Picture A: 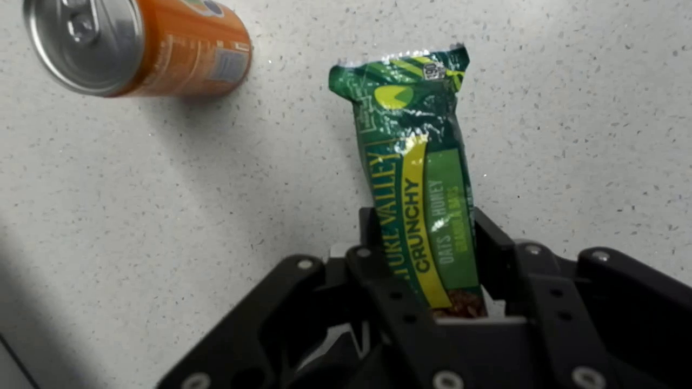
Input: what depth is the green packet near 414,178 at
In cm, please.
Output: I'd say 14.2 centimetres.
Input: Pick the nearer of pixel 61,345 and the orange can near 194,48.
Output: The orange can near 194,48, by the look of it.
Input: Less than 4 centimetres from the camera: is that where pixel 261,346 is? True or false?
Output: false
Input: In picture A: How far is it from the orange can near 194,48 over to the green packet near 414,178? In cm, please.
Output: Approximately 12.4 centimetres.
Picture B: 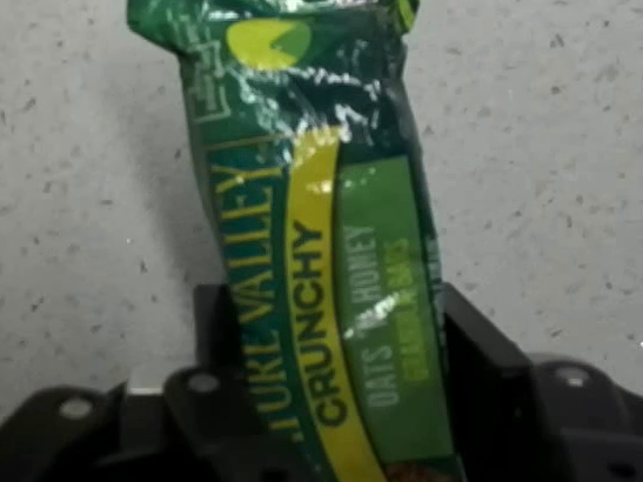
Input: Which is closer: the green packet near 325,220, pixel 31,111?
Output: The green packet near 325,220, I think.
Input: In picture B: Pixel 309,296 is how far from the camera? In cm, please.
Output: About 14.4 centimetres from the camera.
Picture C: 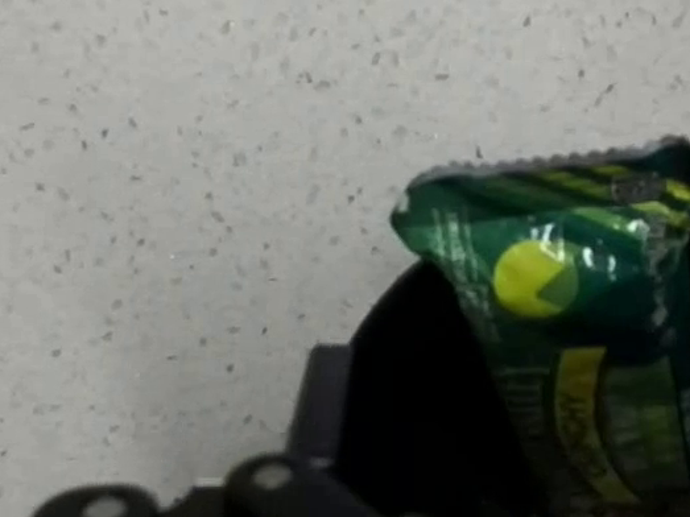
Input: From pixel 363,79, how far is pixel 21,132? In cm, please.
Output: I'd say 10.2 centimetres.
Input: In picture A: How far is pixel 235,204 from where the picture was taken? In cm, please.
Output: It's 28.1 centimetres away.
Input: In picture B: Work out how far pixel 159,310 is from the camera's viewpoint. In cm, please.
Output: Approximately 24.7 centimetres.
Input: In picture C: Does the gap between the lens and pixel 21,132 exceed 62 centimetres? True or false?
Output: false
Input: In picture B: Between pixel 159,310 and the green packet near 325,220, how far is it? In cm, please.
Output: My estimate is 11.6 centimetres.
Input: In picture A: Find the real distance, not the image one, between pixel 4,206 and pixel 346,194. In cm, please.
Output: The distance is about 28.0 centimetres.
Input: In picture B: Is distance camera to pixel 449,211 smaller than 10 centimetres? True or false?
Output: false
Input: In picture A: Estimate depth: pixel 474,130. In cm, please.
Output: It's roughly 24.0 centimetres from the lens.
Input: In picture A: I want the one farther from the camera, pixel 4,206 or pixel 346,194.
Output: The farther one is pixel 4,206.
